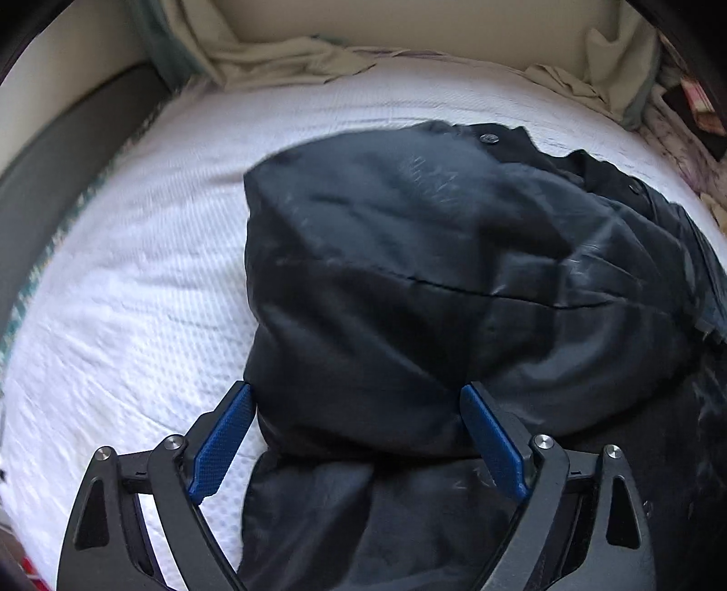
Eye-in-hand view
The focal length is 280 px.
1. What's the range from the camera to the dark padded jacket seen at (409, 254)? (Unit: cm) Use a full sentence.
Relative to the camera, the dark padded jacket seen at (409, 254) sits at a depth of 10.4cm.
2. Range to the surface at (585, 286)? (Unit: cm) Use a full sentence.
The z-distance from the camera to the surface at (585, 286) is 9.9cm.
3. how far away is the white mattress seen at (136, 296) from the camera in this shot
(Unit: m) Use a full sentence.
From where the picture was taken, the white mattress seen at (136, 296) is about 0.197m away.
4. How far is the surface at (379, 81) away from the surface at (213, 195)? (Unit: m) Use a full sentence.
The surface at (379, 81) and the surface at (213, 195) sit about 0.374m from each other.
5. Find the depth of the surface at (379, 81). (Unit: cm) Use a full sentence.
From the viewpoint of this photo, the surface at (379, 81) is 38.3cm away.
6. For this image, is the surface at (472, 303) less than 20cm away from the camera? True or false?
True
